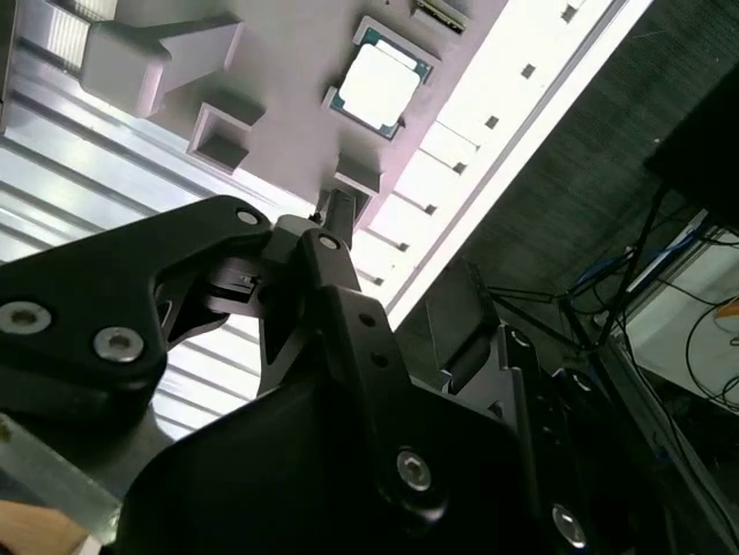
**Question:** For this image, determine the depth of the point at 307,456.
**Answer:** The point at 307,456 sits 7 centimetres from the camera.

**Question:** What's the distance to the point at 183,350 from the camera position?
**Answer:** The camera sees the point at 183,350 at a depth of 45 centimetres.

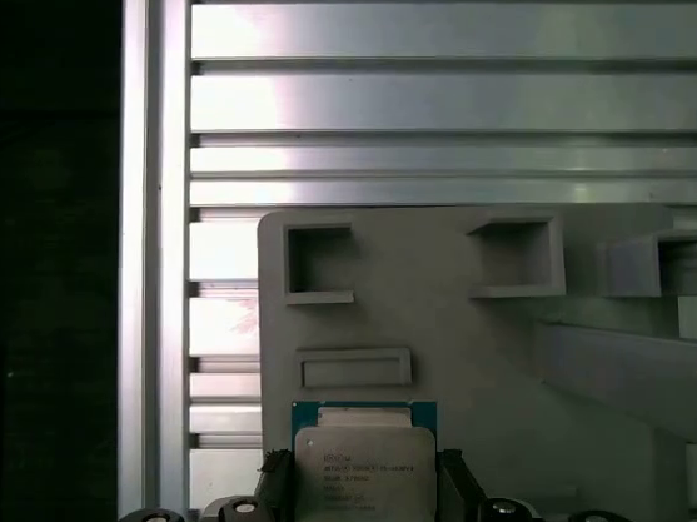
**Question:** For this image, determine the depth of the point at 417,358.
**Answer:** The point at 417,358 sits 25 centimetres from the camera.

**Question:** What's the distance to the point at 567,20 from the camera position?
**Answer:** The camera sees the point at 567,20 at a depth of 27 centimetres.

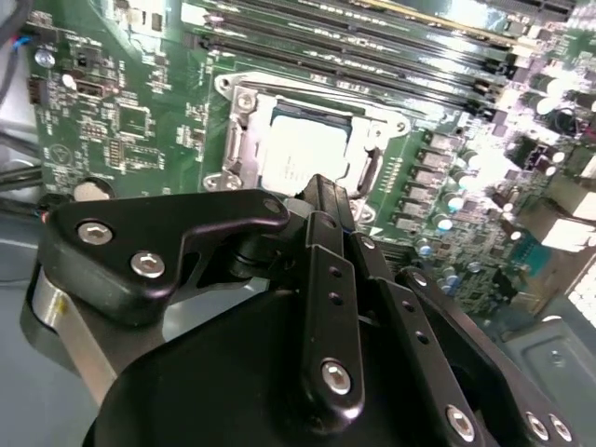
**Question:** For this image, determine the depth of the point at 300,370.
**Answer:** The point at 300,370 sits 6 centimetres from the camera.

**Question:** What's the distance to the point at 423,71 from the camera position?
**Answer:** The camera sees the point at 423,71 at a depth of 18 centimetres.

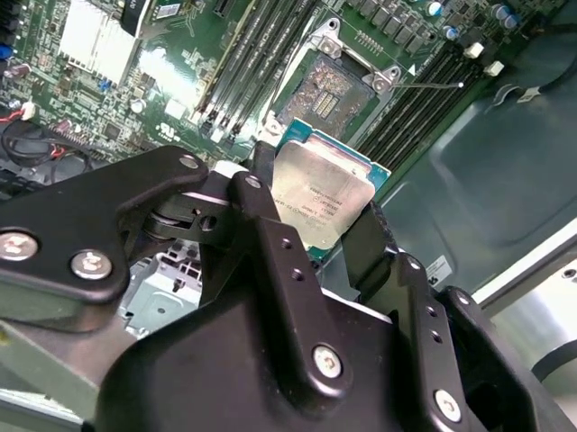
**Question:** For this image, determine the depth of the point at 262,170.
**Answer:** The point at 262,170 sits 13 centimetres from the camera.

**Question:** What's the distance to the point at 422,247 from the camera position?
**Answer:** The camera sees the point at 422,247 at a depth of 24 centimetres.

